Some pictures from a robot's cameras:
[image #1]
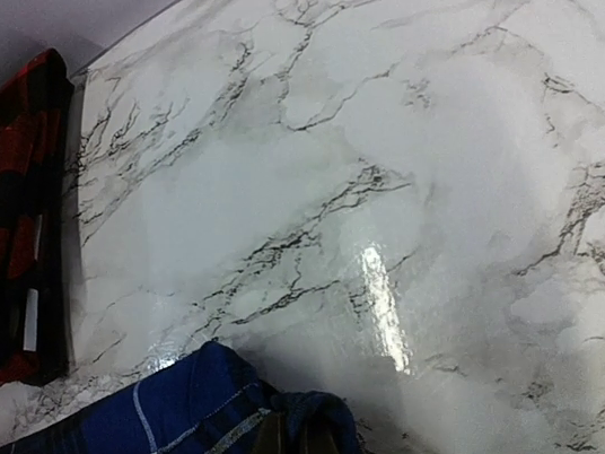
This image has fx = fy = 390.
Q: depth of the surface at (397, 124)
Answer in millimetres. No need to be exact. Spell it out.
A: One hundred fifty-two millimetres
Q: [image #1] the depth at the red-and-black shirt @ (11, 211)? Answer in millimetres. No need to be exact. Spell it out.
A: One hundred sixty-seven millimetres
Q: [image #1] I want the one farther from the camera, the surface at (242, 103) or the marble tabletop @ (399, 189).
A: The surface at (242, 103)
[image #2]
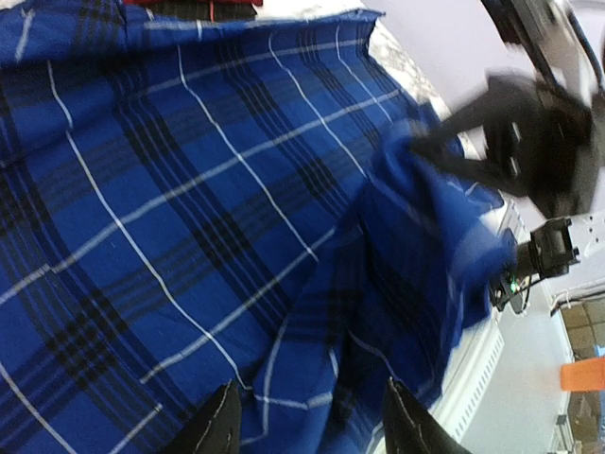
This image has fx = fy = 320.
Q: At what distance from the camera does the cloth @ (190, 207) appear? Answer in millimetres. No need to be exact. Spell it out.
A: Two hundred forty-two millimetres
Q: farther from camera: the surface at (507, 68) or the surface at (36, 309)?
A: The surface at (507, 68)
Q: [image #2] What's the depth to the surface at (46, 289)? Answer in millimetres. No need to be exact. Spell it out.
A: One hundred sixty millimetres
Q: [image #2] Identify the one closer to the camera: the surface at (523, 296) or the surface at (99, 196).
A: The surface at (99, 196)
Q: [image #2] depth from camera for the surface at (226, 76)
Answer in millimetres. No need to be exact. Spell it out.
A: Three hundred six millimetres
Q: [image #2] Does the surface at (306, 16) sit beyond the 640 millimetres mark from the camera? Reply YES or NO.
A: NO
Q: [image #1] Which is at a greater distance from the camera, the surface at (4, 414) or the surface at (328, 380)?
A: The surface at (4, 414)
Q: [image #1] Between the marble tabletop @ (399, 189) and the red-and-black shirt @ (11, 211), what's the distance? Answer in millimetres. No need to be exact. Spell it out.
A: One hundred ninety-four millimetres
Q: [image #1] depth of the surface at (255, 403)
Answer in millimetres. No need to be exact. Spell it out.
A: One hundred twenty-four millimetres
